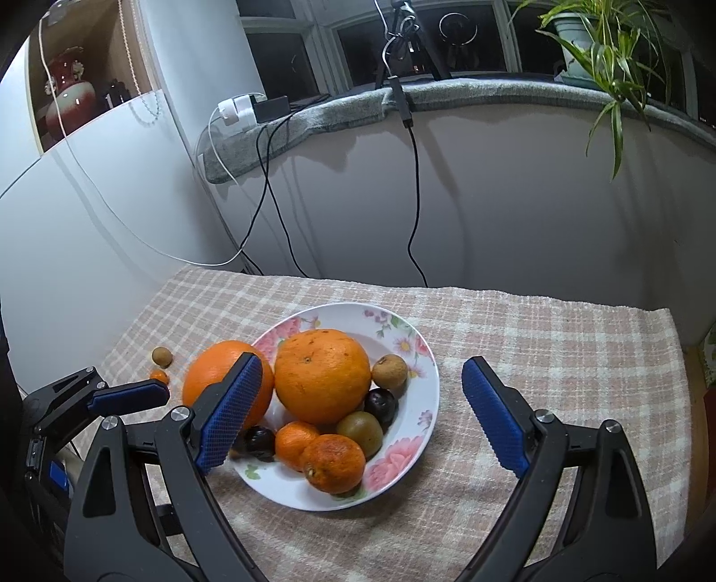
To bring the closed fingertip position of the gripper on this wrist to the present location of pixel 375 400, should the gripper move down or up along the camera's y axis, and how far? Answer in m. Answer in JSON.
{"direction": "down", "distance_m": 0.045}

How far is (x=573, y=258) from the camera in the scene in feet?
1.063

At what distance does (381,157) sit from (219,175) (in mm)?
349

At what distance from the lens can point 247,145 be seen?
418 millimetres

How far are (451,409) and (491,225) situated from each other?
0.277 meters

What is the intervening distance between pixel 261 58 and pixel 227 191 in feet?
1.881

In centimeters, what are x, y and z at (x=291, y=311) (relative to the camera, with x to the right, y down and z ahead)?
(-8.0, 3.3, 31.7)

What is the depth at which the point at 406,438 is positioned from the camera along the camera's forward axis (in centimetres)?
15.4

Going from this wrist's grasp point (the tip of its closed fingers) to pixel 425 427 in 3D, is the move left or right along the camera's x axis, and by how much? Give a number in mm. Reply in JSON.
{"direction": "right", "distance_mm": 39}

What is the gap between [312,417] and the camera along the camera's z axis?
0.168m

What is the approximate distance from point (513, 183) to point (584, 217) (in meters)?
0.117

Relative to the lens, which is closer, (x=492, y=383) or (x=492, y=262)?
(x=492, y=383)

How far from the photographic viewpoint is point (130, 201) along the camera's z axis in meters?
0.385

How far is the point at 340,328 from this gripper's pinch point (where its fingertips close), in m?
0.120

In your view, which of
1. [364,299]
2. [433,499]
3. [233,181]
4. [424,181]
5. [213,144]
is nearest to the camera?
[433,499]

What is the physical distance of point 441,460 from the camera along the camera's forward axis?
0.156m

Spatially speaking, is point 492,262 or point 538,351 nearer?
point 538,351

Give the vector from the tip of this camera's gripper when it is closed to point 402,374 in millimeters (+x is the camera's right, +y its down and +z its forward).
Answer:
(28, 27, 54)

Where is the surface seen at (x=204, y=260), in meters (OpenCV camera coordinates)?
(-0.367, -0.052, 0.574)

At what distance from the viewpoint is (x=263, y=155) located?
419mm

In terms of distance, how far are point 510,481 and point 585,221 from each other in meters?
0.340

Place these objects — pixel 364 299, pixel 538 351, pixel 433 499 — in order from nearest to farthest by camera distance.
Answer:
pixel 433 499
pixel 538 351
pixel 364 299

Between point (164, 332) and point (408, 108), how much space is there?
47.5cm

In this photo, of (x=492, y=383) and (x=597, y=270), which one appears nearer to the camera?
(x=492, y=383)

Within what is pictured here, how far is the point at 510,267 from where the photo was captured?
0.388 meters

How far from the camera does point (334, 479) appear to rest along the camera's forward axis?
0.399 feet

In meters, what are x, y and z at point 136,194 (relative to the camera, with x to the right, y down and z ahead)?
(-0.447, -0.177, 0.394)
